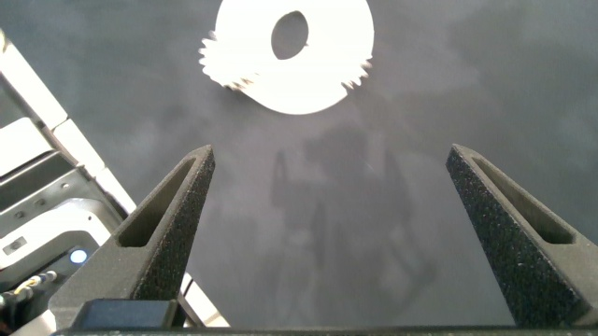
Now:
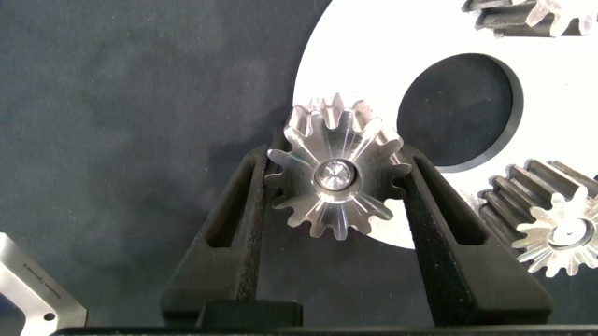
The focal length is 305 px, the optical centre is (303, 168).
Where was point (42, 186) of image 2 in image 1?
[120, 133]
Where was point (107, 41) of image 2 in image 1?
[151, 52]
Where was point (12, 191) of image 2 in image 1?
[106, 140]
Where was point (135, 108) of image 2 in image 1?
[162, 79]
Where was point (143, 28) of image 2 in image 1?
[165, 43]
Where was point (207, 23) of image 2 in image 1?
[190, 34]
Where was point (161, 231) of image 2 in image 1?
[176, 146]
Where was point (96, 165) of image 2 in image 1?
[145, 114]
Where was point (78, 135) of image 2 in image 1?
[138, 100]
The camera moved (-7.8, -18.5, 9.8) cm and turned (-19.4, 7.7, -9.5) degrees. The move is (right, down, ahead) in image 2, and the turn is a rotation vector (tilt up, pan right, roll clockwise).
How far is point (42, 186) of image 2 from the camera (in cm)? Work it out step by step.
In image 1: (120, 133)
Lens distortion: small
With the camera's turn undone = (120, 133) rotated by (19.4, -7.7, 9.5) degrees = (49, -34)
Parallax in y = -34 − 186 = -220 px
Pixels from centre = -34 − 168 = -202 px
Depth = (focal length × move down − pixels from centre × move ahead) / parallax = (305 × (-18.5) − (-202) × 9.8) / (-220) = (-5642.5 − (-1979.6)) / (-220) = -3662.9 / (-220) = 16.6 cm
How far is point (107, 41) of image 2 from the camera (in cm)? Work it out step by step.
In image 1: (151, 52)
Lens distortion: small
With the camera's turn undone = (151, 52) rotated by (19.4, -7.7, 9.5) degrees = (87, -149)
Parallax in y = -149 − 41 = -190 px
Pixels from centre = -149 − 168 = -317 px
Depth = (focal length × move down − pixels from centre × move ahead) / parallax = (305 × (-18.5) − (-317) × 9.8) / (-190) = (-5642.5 − (-3106.6)) / (-190) = -2535.9 / (-190) = 13.3 cm
